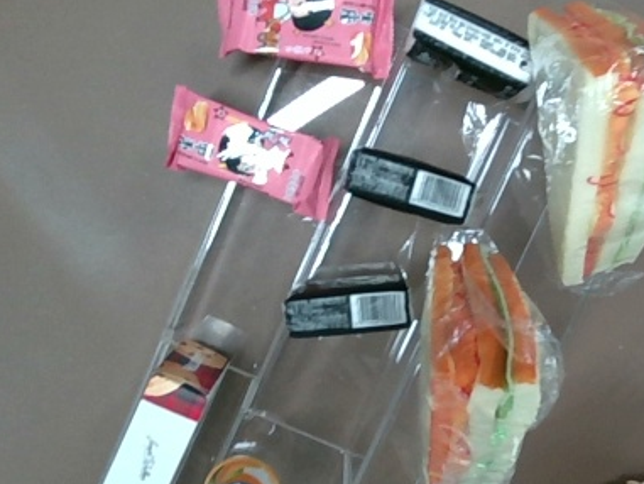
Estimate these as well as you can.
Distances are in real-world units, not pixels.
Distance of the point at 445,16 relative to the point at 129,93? 27.1 cm
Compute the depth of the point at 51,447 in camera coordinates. 55.8 cm
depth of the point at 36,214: 54.1 cm
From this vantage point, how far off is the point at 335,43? 44.7 cm
